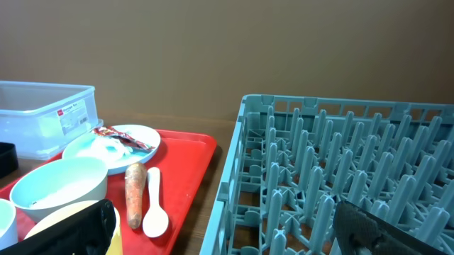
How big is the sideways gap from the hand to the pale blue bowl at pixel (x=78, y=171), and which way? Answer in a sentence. The left-right offset of the pale blue bowl at pixel (x=78, y=171) with respect to the end effector is 243 mm left.
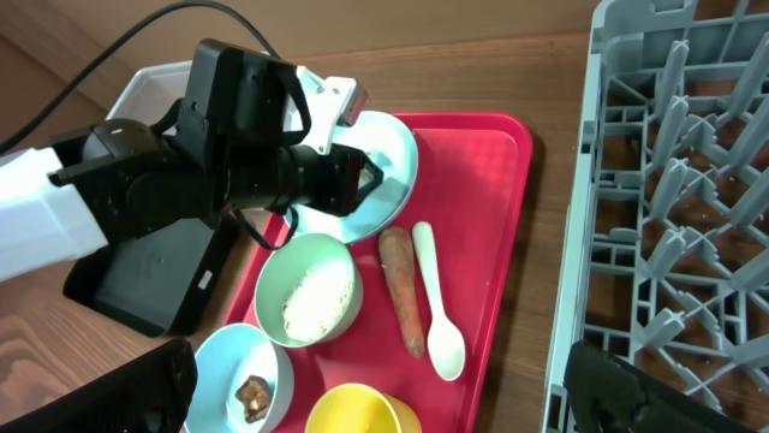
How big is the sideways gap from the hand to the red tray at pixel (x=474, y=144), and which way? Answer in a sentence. The left-right offset of the red tray at pixel (x=474, y=144) with respect to the end effector is 102 mm right.
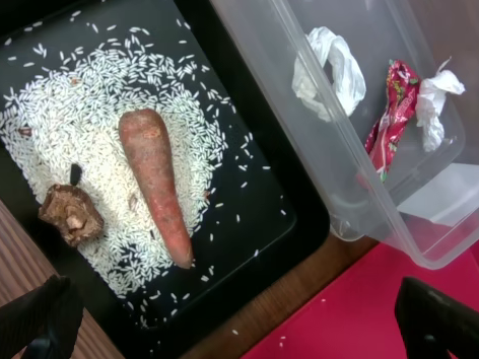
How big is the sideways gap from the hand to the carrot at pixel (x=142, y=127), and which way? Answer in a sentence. The left-right offset of the carrot at pixel (x=142, y=127) with respect to the end effector is 66 mm left.
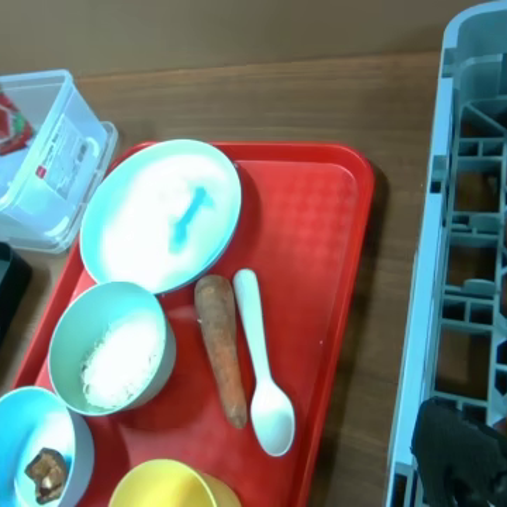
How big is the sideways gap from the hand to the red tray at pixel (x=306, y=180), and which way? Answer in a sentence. The left-right offset of the red tray at pixel (x=306, y=180) with respect to the end effector is 103 mm right.
